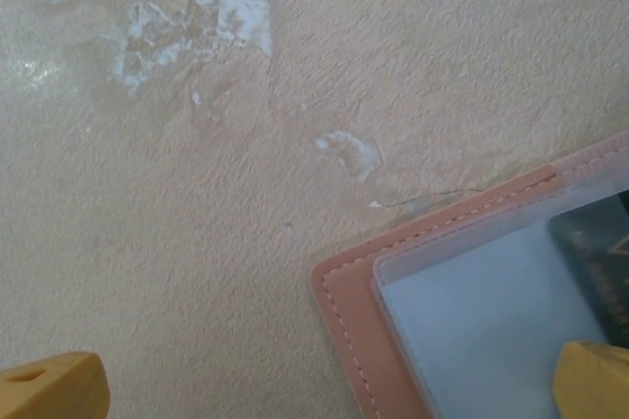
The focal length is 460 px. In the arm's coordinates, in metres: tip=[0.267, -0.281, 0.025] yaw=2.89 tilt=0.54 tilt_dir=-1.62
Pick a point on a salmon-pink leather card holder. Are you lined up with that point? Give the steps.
Salmon-pink leather card holder: at (452, 311)
Where the gripper would land: (331, 354)
Gap right in the image ≈ 0.026 m
Gap up in the image ≈ 0.010 m
Image right, in the arm's axes = (cos(yaw), sin(yaw)) = (cos(2.89), sin(2.89)) = (-0.969, 0.249)
Image up, in the arm's axes = (-sin(yaw), cos(yaw)) = (-0.249, -0.969)
Move = gap right * image right + gap up * image up = 0.026 * (-0.969, 0.249) + 0.010 * (-0.249, -0.969) = (-0.028, -0.003) m
Goal = tip + move = (0.267, -0.281) + (-0.028, -0.003) = (0.239, -0.284) m
Length of the move = sqrt((-0.028)^2 + (-0.003)^2) = 0.028 m
Lined up (within 0.02 m)? 0.028 >= 0.02, so no
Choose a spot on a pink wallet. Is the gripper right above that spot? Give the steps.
Pink wallet: at (398, 418)
Where the gripper would land: (331, 354)
Gap right in the image ≈ 0.015 m
Gap up in the image ≈ -0.014 m
Image right, in the arm's axes = (cos(yaw), sin(yaw)) = (cos(2.89), sin(2.89)) = (-0.969, 0.249)
Image up, in the arm's axes = (-sin(yaw), cos(yaw)) = (-0.249, -0.969)
Move = gap right * image right + gap up * image up = 0.015 * (-0.969, 0.249) + (-0.014) * (-0.249, -0.969) = (-0.011, 0.017) m
Goal = tip + move = (0.267, -0.281) + (-0.011, 0.017) = (0.256, -0.264) m
Length of the move = sqrt((-0.011)^2 + 0.017^2) = 0.02025 m
Lined up (within 0.02 m)? 0.02025 >= 0.02, so no
